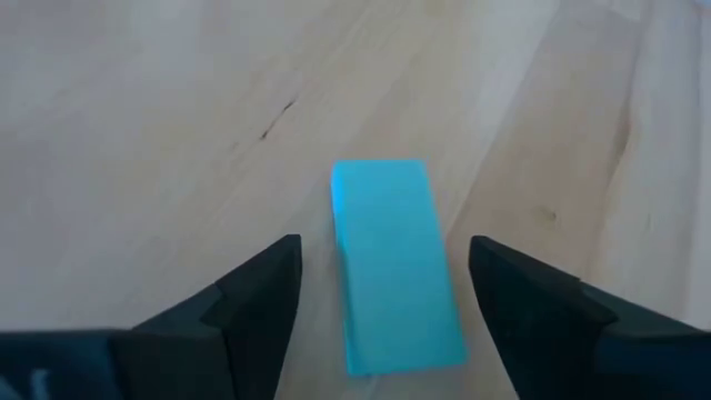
How far would my fingertips travel in a straight line to get to the teal bar, in m?

0.006 m.

